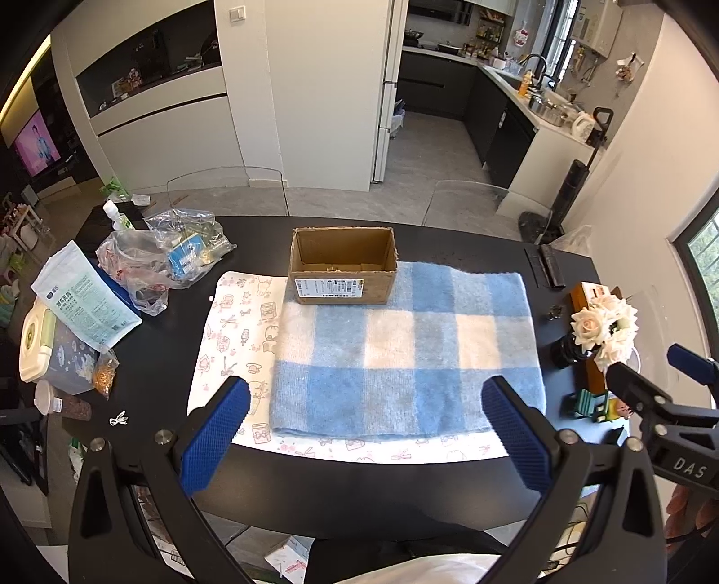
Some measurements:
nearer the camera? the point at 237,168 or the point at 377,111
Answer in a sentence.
Weighing the point at 237,168 against the point at 377,111 for camera distance, the nearer is the point at 377,111.
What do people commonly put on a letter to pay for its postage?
A stamp
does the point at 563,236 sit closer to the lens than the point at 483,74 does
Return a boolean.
true
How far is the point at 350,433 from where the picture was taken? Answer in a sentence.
The camera sees the point at 350,433 at a depth of 1.5 feet.
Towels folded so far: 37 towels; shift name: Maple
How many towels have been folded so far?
37 towels
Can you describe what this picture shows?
A dark table in a home holds an open cardboard box, a checked cloth, plastic bags and flowers, with black and blue gripper jaws in the foreground and a kitchen behind.
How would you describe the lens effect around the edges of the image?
Wide-angle distortion with dark corners
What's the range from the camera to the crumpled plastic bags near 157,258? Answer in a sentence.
The crumpled plastic bags near 157,258 is at a depth of 1.9 feet.
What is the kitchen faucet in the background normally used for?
Supplying water for washing
